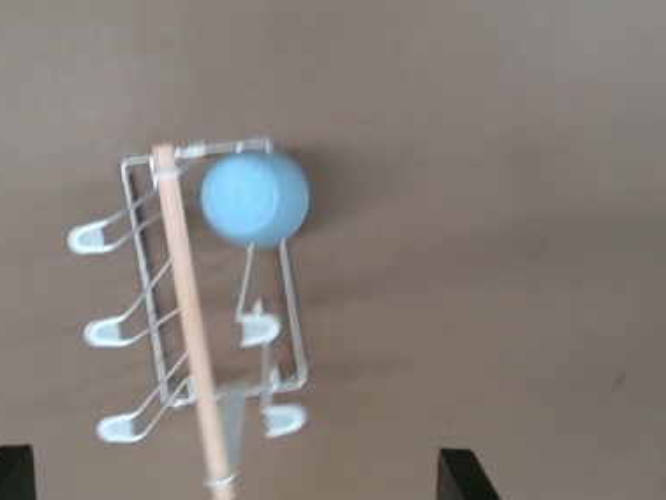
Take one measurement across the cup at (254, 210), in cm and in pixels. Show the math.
Real size ≈ 6.5 cm
Edges: (254, 152), (254, 247)
Apparent size = 247 - 152 = 95 px
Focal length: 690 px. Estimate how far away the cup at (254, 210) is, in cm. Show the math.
Depth = focal length * real size / apparent size = 690 * 6.5 / 95 = 47.2 cm
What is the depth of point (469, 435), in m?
0.65
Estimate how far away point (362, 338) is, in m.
0.63
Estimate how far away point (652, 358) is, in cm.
63.7
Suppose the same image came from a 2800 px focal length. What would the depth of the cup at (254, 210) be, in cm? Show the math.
Depth = focal length * real size / apparent size = 2800 * 6.5 / 95 = 191.6 cm
